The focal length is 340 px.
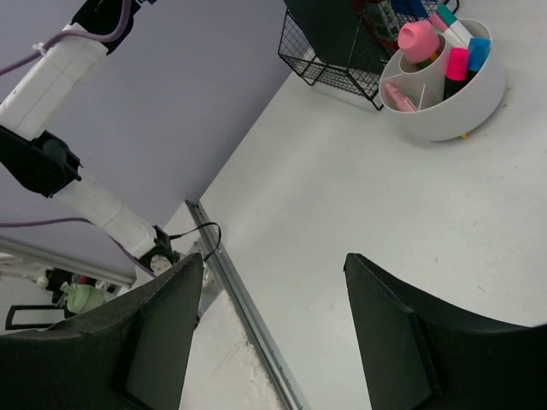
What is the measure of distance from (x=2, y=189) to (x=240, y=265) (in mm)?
587

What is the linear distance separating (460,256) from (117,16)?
1.740ft

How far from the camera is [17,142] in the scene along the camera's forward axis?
0.46 metres

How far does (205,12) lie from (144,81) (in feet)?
0.72

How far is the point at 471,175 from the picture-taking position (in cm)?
44.1

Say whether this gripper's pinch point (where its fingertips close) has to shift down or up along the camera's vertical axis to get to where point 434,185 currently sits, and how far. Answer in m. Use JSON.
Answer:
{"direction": "up", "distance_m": 0.054}

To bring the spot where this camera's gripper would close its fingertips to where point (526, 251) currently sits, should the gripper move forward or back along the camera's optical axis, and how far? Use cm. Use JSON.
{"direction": "forward", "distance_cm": 21.5}

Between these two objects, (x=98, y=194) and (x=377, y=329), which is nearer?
(x=377, y=329)

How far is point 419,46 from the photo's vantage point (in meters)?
0.40

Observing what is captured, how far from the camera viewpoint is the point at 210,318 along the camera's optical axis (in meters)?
0.69

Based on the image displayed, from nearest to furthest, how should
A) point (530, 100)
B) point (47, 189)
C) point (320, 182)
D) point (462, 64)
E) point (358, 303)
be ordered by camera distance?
point (358, 303), point (462, 64), point (530, 100), point (47, 189), point (320, 182)

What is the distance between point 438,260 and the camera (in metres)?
0.42

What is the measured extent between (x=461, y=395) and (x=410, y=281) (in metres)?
0.41

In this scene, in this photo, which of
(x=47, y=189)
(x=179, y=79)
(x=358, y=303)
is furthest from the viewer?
(x=179, y=79)

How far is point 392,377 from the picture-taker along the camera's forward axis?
9.0 cm

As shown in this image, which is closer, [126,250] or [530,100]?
[530,100]

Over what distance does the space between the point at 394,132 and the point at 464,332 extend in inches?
21.75

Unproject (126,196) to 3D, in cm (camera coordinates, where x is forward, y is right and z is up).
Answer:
(91.4, -41.4, 3.1)

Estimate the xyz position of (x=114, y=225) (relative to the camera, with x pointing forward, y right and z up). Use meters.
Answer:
(0.608, -0.296, -0.032)

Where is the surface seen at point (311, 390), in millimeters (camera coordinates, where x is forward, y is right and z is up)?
(470, 48, -259)

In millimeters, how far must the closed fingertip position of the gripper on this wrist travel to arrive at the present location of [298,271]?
444

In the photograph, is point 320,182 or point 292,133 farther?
point 292,133

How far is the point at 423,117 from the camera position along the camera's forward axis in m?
0.43

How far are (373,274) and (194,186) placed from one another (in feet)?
3.03

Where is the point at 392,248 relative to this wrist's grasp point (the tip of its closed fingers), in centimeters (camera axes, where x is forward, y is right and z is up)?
(32.7, 16.5, -3.5)

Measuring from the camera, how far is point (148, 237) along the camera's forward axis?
25.55 inches

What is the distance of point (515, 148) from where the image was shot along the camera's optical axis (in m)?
0.41
